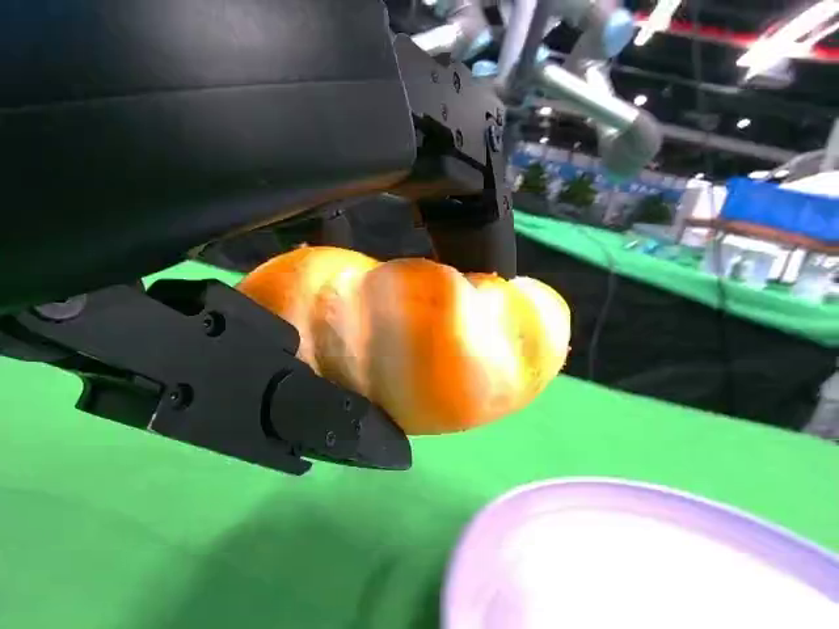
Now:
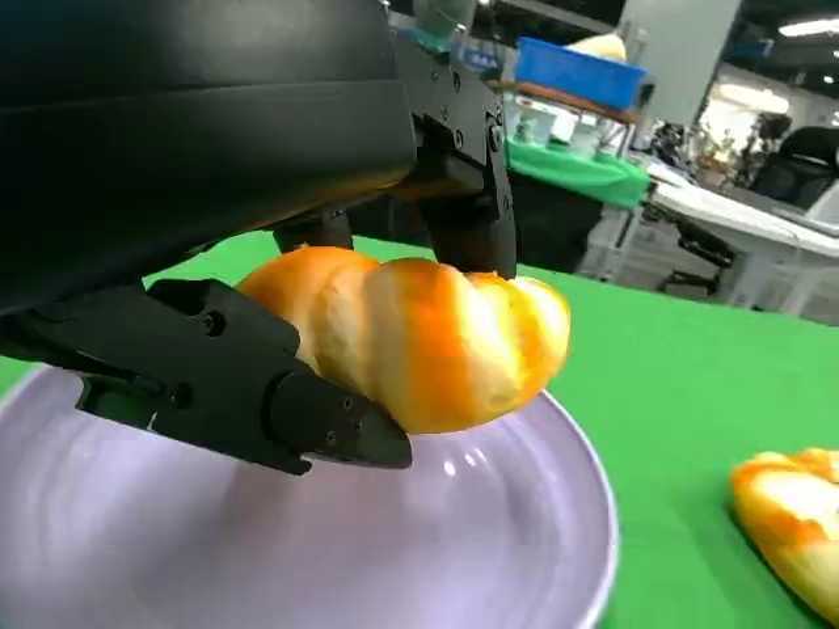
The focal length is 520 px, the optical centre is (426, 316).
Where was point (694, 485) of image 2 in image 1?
out of view
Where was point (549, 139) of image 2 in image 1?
[768, 279]
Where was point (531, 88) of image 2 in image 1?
[743, 227]
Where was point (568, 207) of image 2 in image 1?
[795, 354]
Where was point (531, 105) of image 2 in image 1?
[743, 243]
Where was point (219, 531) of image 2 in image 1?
out of view
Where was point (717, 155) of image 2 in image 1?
out of view
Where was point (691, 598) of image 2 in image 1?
out of view
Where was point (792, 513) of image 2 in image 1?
out of view
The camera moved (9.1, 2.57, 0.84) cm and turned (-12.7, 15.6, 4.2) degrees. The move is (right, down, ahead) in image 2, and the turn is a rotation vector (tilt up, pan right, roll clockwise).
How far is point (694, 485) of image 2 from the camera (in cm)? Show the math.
In image 1: out of view, so can't triangulate
Depth by eye ≈ 23.7 cm
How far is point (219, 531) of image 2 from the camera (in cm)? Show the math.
In image 1: out of view, so can't triangulate
Depth by eye ≈ 15.3 cm
